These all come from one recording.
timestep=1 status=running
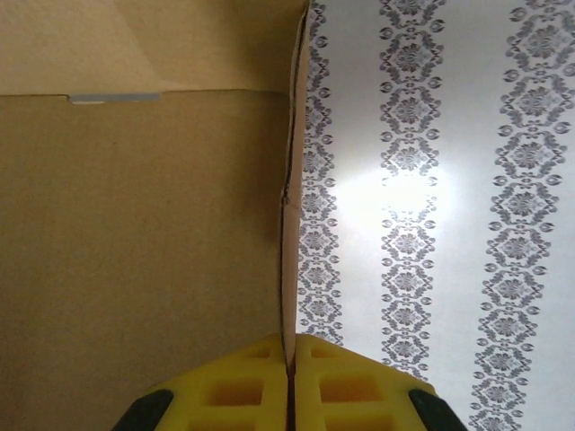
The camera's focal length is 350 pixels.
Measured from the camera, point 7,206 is 14.1 centimeters away.
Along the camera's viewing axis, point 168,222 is 13.6 centimeters out.
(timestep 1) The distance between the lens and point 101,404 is 12.8 centimeters.
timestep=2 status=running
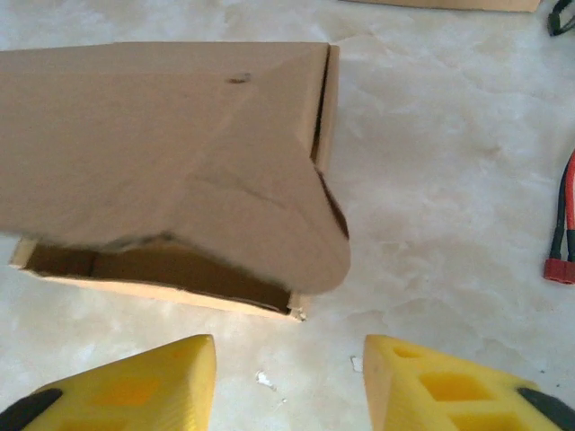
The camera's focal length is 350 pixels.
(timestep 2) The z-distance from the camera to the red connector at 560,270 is 18.4 centimeters.
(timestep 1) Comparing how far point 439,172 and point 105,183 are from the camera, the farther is point 439,172.
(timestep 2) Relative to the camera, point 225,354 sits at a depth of 19.7 centimeters.
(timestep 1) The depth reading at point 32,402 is 12.9 centimeters.
